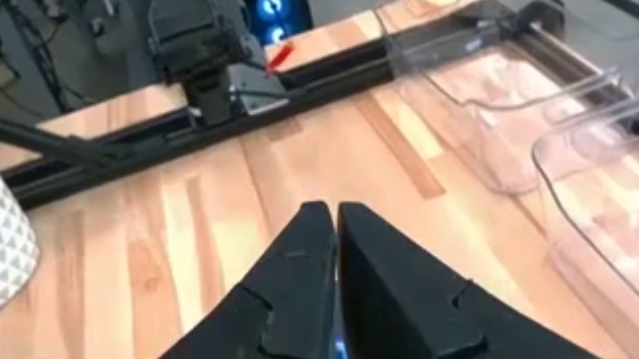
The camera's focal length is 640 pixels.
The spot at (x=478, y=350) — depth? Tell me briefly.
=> 0.063 meters, roughly.
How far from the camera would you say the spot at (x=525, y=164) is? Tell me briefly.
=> Estimated at 0.594 meters.
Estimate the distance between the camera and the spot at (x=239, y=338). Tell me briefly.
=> Depth: 0.064 meters.
